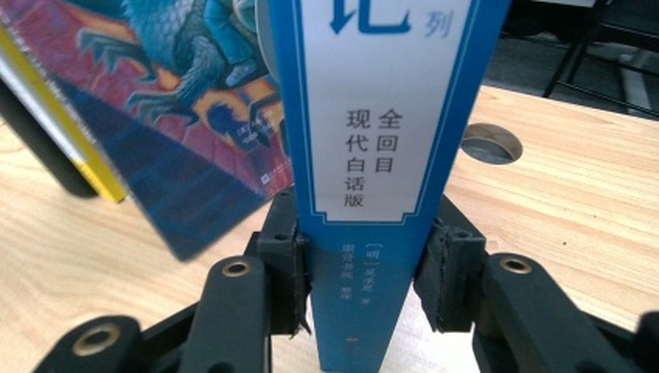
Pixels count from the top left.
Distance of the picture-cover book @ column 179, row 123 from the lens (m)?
0.174 metres.
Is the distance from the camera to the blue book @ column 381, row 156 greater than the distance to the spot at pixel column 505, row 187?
No.
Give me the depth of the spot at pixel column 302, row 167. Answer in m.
0.062 metres.
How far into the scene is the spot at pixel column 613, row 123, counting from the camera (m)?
0.281 metres.
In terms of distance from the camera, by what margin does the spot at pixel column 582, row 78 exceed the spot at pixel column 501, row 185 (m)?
1.221 metres.
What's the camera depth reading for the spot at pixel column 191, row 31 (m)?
0.167 metres.
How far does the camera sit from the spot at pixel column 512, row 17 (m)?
1.728 metres.
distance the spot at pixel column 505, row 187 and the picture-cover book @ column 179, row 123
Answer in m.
0.213 metres.
